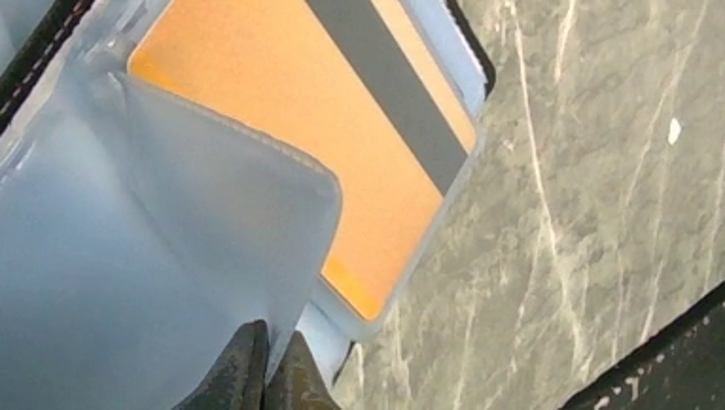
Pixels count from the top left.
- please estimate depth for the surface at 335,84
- Close to 163 millimeters.
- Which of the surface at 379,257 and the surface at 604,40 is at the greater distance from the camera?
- I think the surface at 604,40.
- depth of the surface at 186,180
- Roughly 141 millimeters.
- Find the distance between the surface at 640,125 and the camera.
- Maybe 290 millimeters.
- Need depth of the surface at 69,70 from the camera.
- The depth is 127 millimeters.
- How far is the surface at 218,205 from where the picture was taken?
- It's 145 millimeters away.
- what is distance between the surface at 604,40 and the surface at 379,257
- roughly 131 millimeters
